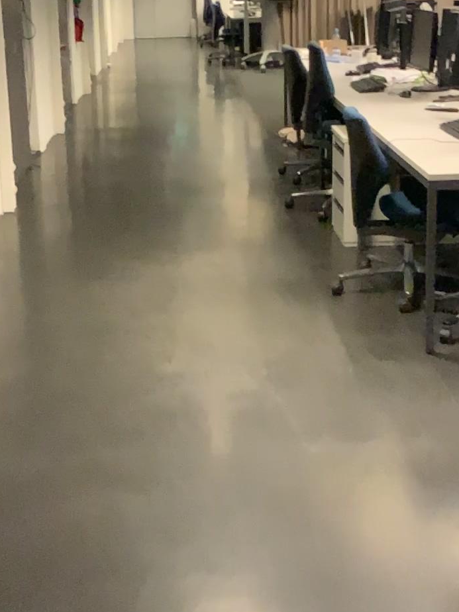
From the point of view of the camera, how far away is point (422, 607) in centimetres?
265

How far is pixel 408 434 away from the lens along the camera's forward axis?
3.59 m

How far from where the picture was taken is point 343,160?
16.1 ft

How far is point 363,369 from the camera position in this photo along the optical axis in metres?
4.14

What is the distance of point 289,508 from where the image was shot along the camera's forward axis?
3119 millimetres

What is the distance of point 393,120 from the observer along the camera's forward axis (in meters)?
4.75

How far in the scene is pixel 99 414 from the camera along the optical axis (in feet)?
12.3

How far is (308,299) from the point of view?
4.92m

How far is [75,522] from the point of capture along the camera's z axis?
3.05 meters
